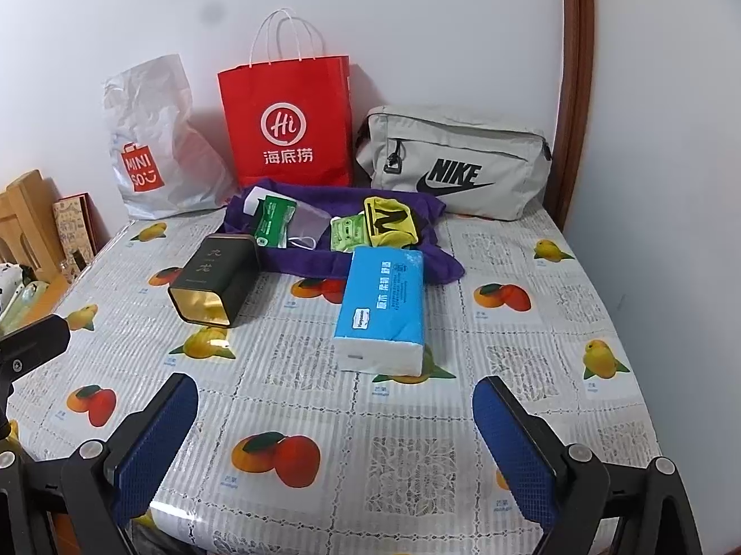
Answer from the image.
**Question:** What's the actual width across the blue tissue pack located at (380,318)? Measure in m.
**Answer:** Around 0.085 m across.

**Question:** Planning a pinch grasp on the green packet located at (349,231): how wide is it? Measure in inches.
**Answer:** Maybe 2.1 in.

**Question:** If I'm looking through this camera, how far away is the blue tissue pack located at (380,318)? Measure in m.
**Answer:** Somewhere near 0.343 m.

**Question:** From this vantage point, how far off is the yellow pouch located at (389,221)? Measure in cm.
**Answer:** 50.2 cm from the camera.

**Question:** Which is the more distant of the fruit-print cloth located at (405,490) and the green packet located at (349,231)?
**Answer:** It would be the green packet.

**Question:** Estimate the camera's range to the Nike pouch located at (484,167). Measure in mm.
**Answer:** About 553 mm.

